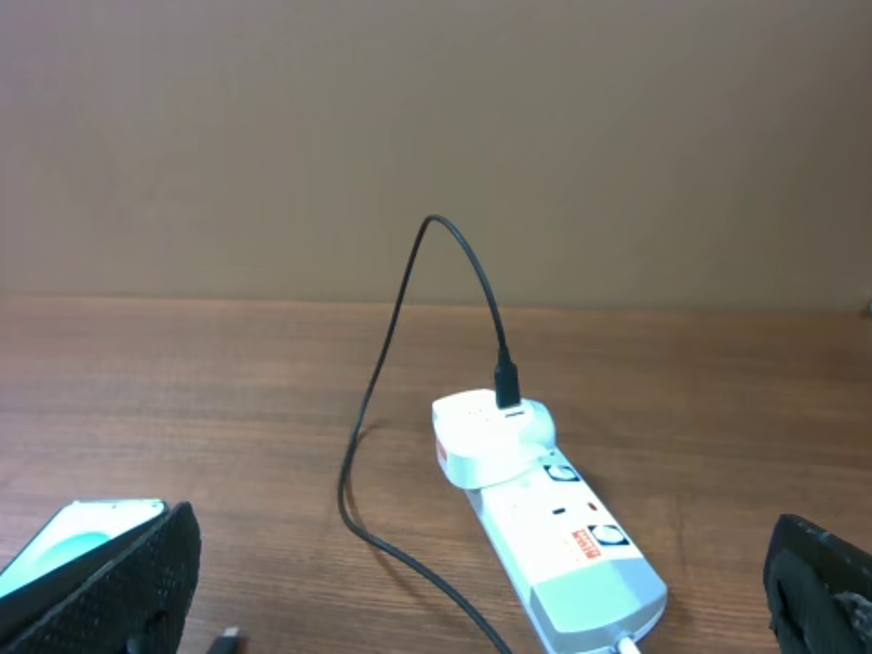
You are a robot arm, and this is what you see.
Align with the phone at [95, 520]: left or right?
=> left
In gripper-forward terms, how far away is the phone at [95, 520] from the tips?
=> 0.195 meters
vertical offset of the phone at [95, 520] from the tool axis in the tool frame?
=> down by 0.180 meters
